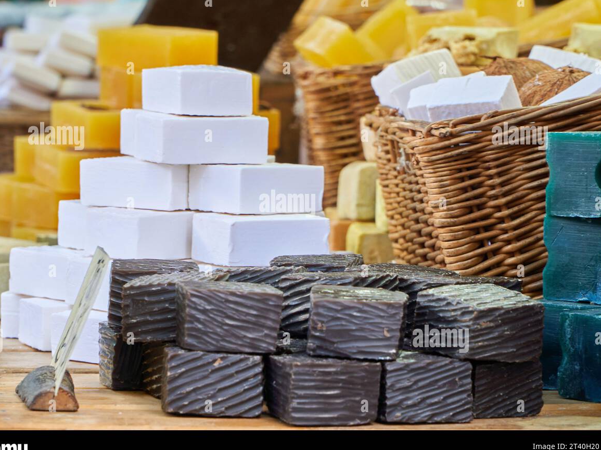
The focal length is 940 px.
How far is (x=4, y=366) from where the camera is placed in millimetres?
2159

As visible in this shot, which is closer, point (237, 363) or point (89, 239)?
point (237, 363)

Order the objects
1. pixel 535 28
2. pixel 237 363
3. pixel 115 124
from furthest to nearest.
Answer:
pixel 535 28 > pixel 115 124 > pixel 237 363

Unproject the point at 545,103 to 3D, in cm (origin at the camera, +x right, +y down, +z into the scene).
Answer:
(58, -29, 224)

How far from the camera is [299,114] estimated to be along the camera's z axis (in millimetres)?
3941

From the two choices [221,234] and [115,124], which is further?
[115,124]

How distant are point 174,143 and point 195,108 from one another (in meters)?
0.12

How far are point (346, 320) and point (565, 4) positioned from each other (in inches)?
88.6

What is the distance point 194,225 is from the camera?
89.8 inches

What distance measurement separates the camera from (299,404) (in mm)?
1712

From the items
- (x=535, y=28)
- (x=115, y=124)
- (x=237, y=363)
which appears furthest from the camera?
(x=535, y=28)

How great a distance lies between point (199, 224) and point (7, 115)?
2.19m

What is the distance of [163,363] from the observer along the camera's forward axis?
1.79 m

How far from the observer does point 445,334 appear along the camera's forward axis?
5.88 ft

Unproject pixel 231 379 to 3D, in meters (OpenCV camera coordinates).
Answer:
(-0.13, 0.29, 1.74)

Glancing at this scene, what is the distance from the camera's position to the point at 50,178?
9.95 ft

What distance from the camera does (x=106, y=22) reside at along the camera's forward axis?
4.98 meters

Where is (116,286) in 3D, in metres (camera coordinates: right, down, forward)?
(-0.38, 0.13, 1.95)

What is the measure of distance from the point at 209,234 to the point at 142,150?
0.30 metres

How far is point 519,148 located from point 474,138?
110mm

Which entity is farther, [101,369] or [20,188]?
[20,188]

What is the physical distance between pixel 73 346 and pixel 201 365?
27 cm

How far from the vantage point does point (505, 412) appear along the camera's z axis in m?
1.85
